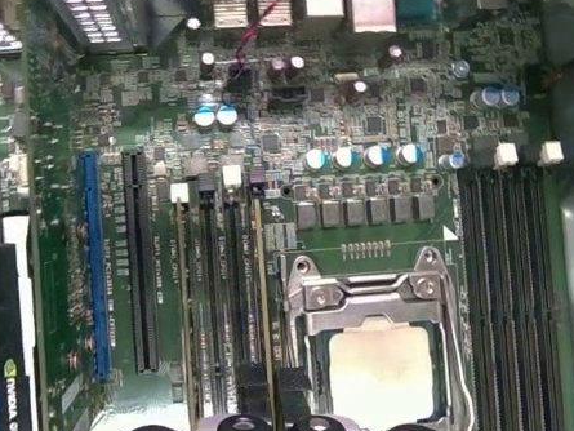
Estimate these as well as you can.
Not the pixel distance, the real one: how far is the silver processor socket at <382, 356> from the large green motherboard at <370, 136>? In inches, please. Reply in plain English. The 3D distance between the silver processor socket at <382, 356> and the large green motherboard at <370, 136> comes to 3.7 inches.
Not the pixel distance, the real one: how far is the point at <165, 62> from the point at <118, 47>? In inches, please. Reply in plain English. The 3D distance between the point at <165, 62> and the point at <118, 47> comes to 0.8 inches.
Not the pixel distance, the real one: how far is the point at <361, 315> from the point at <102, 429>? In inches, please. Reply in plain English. The 3D distance between the point at <361, 315> and the point at <102, 429> comes to 4.6 inches.
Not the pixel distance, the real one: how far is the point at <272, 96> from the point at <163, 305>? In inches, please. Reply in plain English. The 3D distance between the point at <272, 96> and the point at <163, 305> comes to 3.8 inches.
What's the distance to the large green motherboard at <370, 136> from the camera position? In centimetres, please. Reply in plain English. In camera coordinates, the large green motherboard at <370, 136> has a depth of 22.5 centimetres.
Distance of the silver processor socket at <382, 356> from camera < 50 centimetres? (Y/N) Y.
